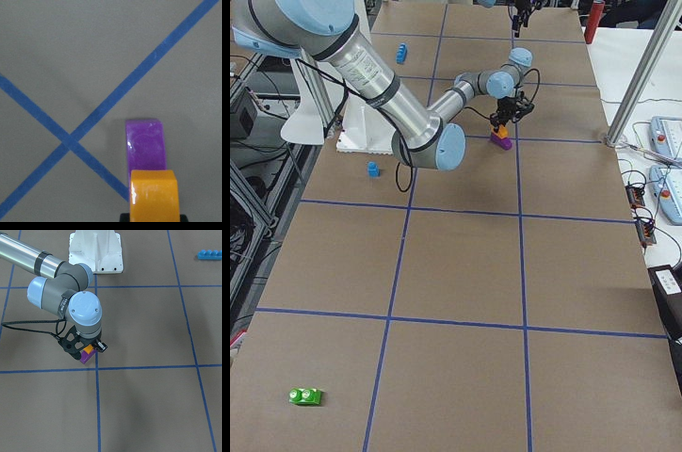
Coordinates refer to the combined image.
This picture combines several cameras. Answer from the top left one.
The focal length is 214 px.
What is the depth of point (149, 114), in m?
0.194
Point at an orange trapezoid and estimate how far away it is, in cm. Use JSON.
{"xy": [154, 194], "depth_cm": 13.5}
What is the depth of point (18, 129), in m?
0.188
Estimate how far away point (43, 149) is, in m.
0.192
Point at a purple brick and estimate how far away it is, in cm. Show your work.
Position in the image: (145, 145)
Endpoints: (126, 151), (164, 148)
Span in pixels = √((164 − 126)² + (151 − 148)²) = 38 px
Actual span ≈ 3.0 cm
Distance from the camera = focal length × actual span / span in pixels = 214 × 3.0 / 38 = 16.9 cm
